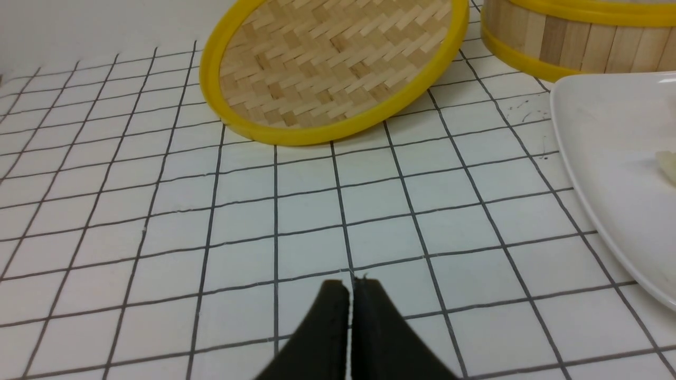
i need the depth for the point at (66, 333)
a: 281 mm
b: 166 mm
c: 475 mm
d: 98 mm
a: 281 mm
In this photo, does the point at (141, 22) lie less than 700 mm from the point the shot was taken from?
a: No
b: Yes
b: Yes
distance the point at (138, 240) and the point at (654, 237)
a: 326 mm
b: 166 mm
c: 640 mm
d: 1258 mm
a: 326 mm
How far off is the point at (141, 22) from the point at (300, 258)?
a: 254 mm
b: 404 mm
b: 404 mm
